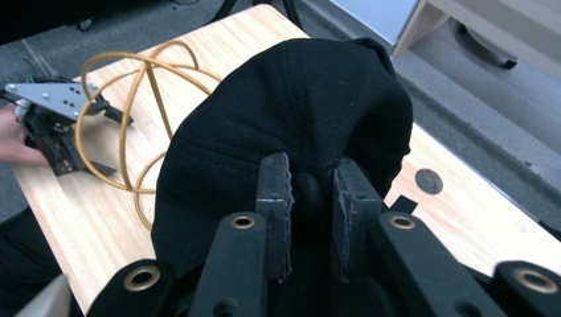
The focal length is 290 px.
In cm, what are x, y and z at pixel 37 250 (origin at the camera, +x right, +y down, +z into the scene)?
(-36.4, 13.9, 42.9)

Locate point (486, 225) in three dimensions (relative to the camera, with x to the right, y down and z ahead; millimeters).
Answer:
(337, 110, 466)

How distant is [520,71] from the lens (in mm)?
1633

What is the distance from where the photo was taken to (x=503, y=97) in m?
1.51

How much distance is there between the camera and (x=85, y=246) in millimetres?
386

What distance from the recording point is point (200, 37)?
61.3 cm

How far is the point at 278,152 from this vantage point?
0.368ft

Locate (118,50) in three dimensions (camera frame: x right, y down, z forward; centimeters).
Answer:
(-79.9, -53.2, 141.3)

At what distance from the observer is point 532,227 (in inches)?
18.64

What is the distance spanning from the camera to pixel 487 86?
5.050 ft

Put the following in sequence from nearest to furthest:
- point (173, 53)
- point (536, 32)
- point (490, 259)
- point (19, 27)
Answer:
point (490, 259)
point (173, 53)
point (536, 32)
point (19, 27)

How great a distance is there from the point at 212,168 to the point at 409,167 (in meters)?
0.47

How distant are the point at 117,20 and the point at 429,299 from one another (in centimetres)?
187.5

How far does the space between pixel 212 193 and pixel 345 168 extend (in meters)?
0.06

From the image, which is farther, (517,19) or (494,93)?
(494,93)

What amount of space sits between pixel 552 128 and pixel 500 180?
19.94 inches

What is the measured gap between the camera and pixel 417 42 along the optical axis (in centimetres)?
166.2

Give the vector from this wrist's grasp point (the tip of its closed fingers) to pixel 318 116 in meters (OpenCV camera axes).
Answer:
(0.005, -0.021, -0.008)

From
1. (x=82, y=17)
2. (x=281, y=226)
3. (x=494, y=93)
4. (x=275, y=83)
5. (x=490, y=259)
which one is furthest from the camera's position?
(x=494, y=93)

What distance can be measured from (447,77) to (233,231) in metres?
1.79

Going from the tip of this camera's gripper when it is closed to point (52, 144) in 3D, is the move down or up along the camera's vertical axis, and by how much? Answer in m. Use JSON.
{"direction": "up", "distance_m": 0.024}

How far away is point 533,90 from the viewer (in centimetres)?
156.5

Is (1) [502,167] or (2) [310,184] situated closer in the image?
(2) [310,184]

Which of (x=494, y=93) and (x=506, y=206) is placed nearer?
(x=506, y=206)

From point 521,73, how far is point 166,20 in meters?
2.02

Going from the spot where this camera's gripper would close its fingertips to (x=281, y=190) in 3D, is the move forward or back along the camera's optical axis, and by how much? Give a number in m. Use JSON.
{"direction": "back", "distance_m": 0.031}

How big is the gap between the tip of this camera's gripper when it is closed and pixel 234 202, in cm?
2.9
